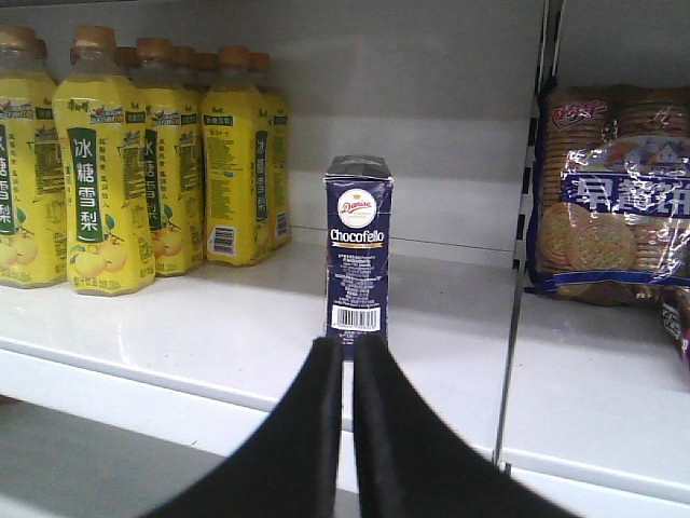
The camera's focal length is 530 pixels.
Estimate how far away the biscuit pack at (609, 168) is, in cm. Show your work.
Physical size ~ 18.6 cm
Edges: (609, 87), (609, 304)
Apparent size = 304 - 87 = 217 px
Depth = focal length * physical size / apparent size = 530 * 18.6 / 217 = 45.4 cm
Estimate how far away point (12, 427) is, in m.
0.781
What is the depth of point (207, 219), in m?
0.544
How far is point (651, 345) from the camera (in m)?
0.379
